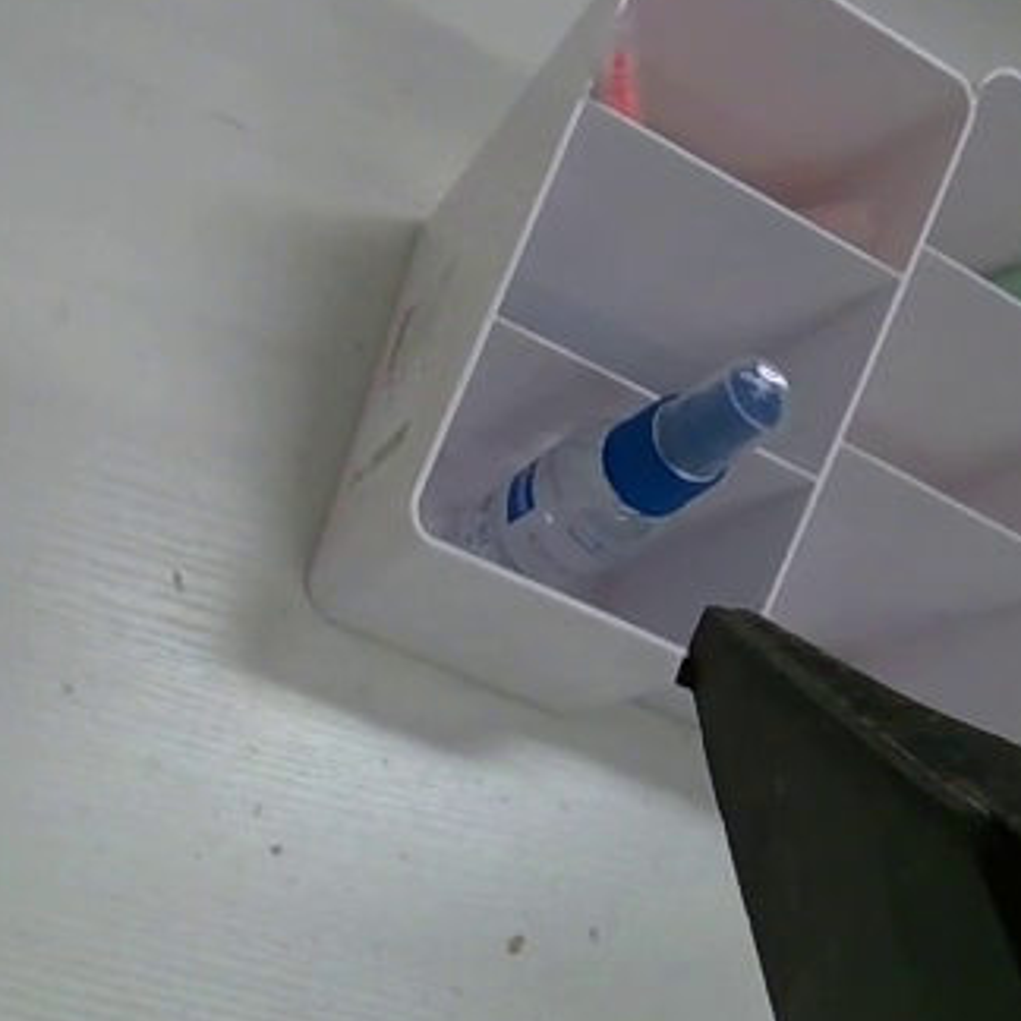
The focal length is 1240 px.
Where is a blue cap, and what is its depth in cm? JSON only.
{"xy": [666, 452], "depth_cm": 25.5}
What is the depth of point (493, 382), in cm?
29.4
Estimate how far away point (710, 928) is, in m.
0.349
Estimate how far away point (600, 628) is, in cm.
29.2
